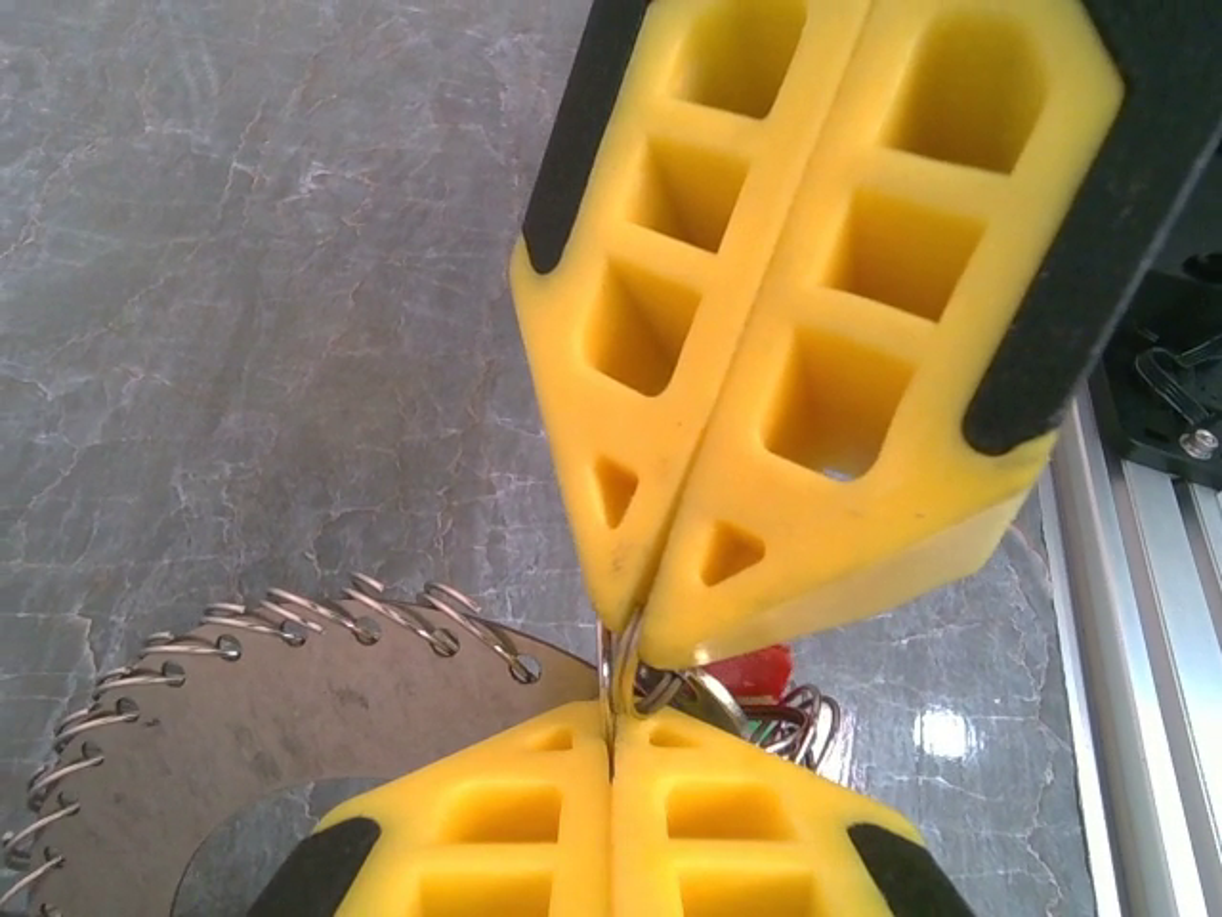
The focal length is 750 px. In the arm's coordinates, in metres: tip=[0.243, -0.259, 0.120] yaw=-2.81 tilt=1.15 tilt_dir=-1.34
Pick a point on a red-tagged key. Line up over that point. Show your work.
Red-tagged key: pixel (760, 669)
Going straight down, the gripper lands at: (611, 738)
Gap right in the image ≈ 0.022 m
Gap up in the image ≈ 0.012 m
Image right, in the arm's axes = (cos(yaw), sin(yaw)) = (cos(-2.81), sin(-2.81)) = (-0.946, -0.326)
Image up, in the arm's axes = (-sin(yaw), cos(yaw)) = (0.326, -0.946)
Move = gap right * image right + gap up * image up = 0.022 * (-0.946, -0.326) + 0.012 * (0.326, -0.946) = (-0.017, -0.019) m
New position = tip + move = (0.243, -0.259) + (-0.017, -0.019) = (0.226, -0.278) m
Length of the move = sqrt((-0.017)^2 + (-0.019)^2) = 0.025 m
Lined up to begin with (within 0.02 m)? 0.025 >= 0.02, so no
